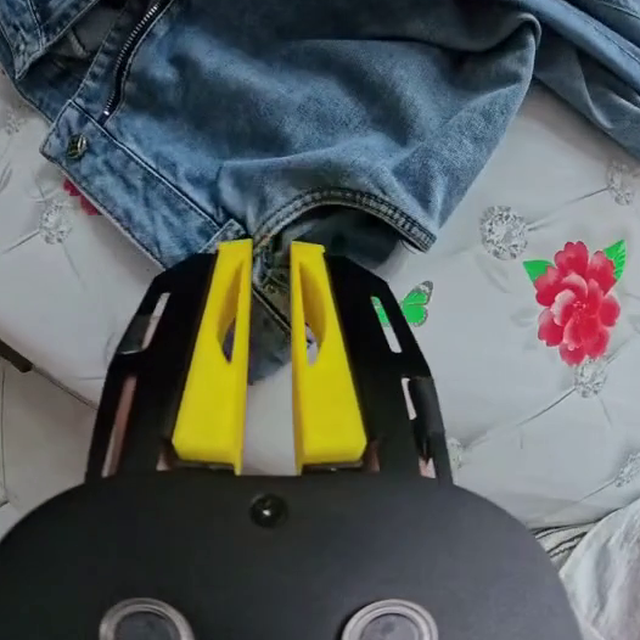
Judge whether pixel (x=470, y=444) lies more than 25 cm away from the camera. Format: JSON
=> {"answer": false}
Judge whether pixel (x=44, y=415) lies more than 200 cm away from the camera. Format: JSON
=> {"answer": false}
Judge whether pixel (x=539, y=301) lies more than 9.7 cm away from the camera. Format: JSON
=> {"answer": true}
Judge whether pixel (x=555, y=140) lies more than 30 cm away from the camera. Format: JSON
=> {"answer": false}
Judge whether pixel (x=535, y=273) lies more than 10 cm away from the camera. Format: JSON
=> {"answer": true}
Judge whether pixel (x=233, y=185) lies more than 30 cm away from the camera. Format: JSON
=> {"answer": false}
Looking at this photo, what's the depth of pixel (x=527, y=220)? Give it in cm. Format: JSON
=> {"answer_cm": 17.5}
